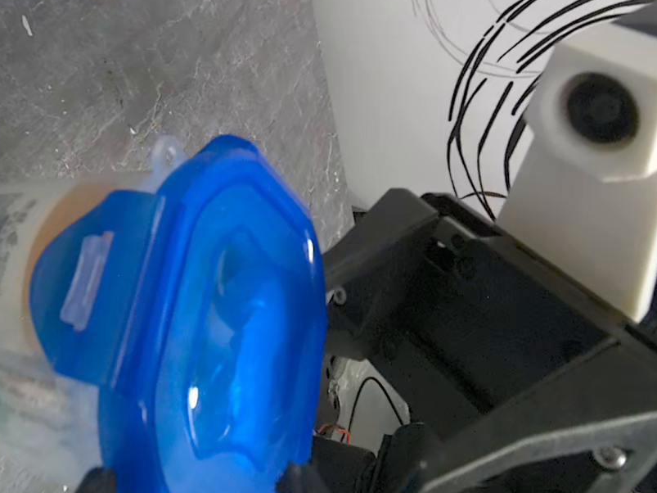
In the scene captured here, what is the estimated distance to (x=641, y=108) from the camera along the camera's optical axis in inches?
6.27

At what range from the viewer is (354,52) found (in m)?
0.585

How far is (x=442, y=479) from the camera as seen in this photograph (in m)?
0.148

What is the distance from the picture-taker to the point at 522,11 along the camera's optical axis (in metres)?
0.527

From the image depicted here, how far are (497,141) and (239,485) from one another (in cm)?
53.4

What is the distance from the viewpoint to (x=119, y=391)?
9.2 cm

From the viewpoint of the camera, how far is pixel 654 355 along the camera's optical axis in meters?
0.190

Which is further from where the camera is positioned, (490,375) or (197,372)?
(490,375)

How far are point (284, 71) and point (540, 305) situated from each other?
1.057 feet

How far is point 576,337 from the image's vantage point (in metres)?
0.194

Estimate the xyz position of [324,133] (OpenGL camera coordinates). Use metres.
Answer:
(-0.008, 0.105, -0.544)

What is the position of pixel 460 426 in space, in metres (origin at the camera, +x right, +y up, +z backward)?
(0.042, -0.057, -0.219)

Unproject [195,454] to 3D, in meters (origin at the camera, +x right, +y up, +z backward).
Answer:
(-0.025, -0.036, -0.104)

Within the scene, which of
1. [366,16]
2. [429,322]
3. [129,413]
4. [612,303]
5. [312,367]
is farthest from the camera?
[366,16]

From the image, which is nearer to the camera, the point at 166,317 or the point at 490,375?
the point at 166,317

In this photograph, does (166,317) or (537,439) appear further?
(537,439)

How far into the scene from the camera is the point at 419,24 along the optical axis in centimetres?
55.4

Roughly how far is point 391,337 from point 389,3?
410 mm

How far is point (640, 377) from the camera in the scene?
0.570 ft

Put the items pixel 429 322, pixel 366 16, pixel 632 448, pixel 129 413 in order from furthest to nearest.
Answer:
pixel 366 16
pixel 429 322
pixel 632 448
pixel 129 413

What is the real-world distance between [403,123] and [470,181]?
0.089 m

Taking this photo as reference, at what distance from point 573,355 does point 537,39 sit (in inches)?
16.32

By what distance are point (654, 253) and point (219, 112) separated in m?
0.262
